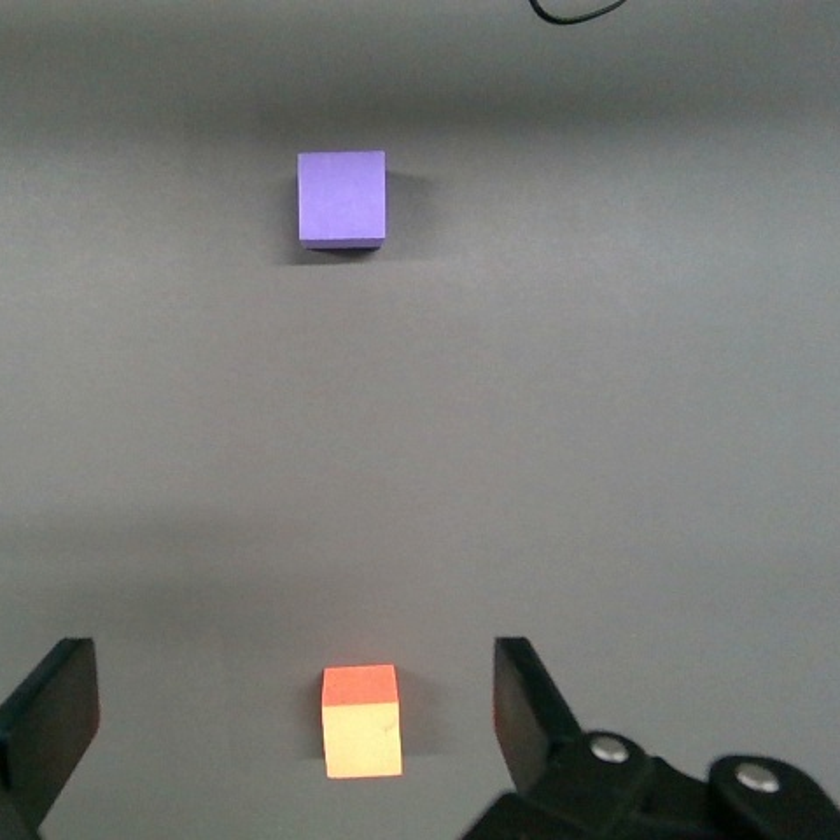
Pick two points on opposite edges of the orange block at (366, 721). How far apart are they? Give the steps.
Physical span ≈ 5.9 cm
Edges: (322, 724), (397, 720)
Apparent span = √((397 − 322)² + (724 − 720)²) = 75 px
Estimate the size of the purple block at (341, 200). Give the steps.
Physical span ≈ 6.4 cm
Edges: (340, 153), (343, 248)
Apparent span = √((343 − 340)² + (248 − 153)²) = 95 px
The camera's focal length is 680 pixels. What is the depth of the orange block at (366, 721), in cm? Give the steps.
Distance = focal length × physical span / apparent span = 680 × 5.9 / 75 = 53.5 cm
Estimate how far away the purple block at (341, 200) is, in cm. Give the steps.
Distance = focal length × physical span / apparent span = 680 × 6.4 / 95 = 45.8 cm
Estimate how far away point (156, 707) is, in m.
0.595
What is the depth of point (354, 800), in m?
0.601
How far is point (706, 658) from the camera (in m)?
0.572
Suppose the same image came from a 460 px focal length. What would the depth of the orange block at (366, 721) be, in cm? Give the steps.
Distance = focal length × physical span / apparent span = 460 × 5.9 / 75 = 36.2 cm
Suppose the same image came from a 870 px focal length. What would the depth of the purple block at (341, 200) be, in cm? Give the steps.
Distance = focal length × physical span / apparent span = 870 × 6.4 / 95 = 58.6 cm
